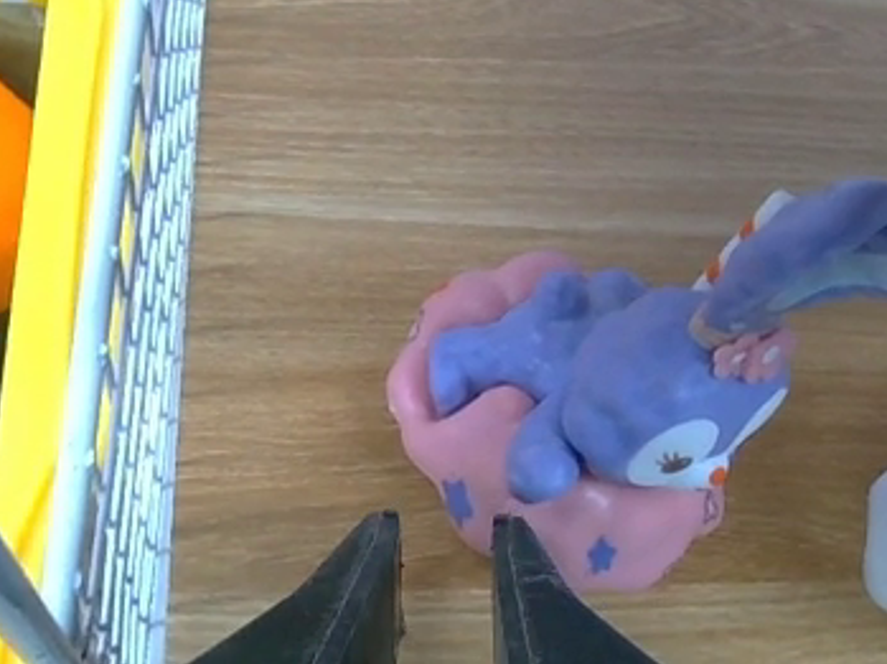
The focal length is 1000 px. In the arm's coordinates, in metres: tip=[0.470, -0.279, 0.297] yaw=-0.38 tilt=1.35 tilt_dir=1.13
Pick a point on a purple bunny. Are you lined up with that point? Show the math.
Purple bunny: pixel (651, 380)
Going straight down, the gripper lands at: (418, 588)
Error right in the picture ≈ 0.022 m
Error up in the picture ≈ 0.014 m
Picture right, in the arm's axes = (cos(yaw), sin(yaw)) = (cos(-0.38), sin(-0.38)) = (0.929, -0.371)
Picture up, in the arm's axes = (-sin(yaw), cos(yaw)) = (0.371, 0.929)
Move = error right × picture right + error up × picture up = 0.022 × (0.929, -0.371) + 0.014 × (0.371, 0.929) = (0.026, 0.005) m
Target = tip + move = (0.470, -0.279) + (0.026, 0.005) = (0.496, -0.274) m
Length of the move = √(0.026² + 0.005²) = 0.026 m
Lined up (within 0.02 m)? 0.026 ≥ 0.02, so no
